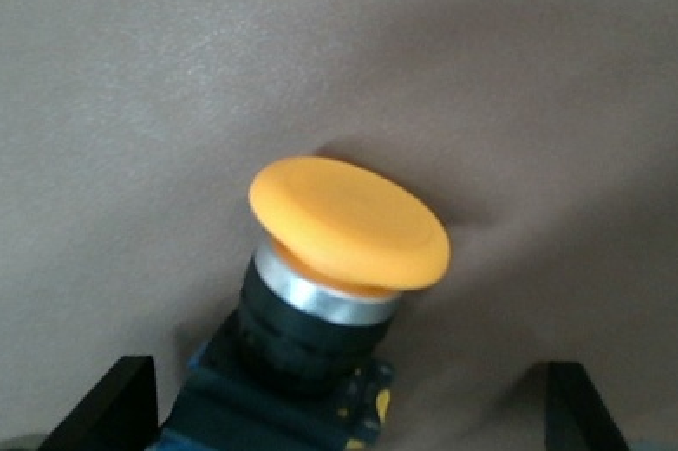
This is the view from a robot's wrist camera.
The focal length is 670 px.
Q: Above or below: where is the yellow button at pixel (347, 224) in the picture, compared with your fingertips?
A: Above.
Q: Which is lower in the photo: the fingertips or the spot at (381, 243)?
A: The fingertips.
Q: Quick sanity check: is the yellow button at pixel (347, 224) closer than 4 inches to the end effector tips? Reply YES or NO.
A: YES.
